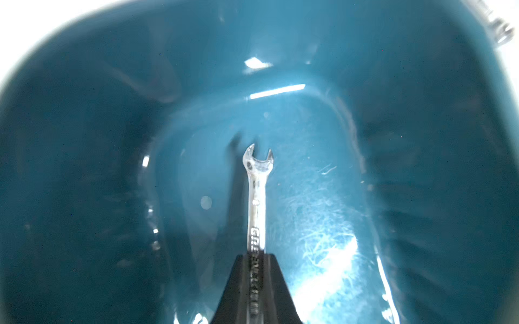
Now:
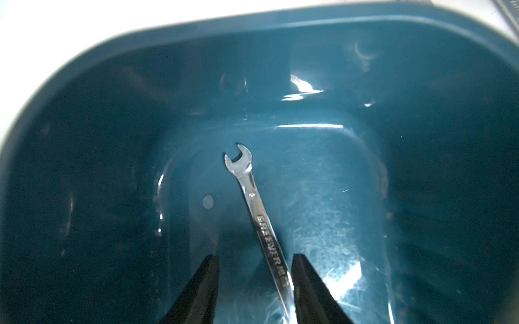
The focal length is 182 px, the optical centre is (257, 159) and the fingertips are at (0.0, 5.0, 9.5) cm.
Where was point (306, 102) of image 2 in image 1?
[268, 70]
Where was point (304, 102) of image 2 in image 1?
[266, 70]
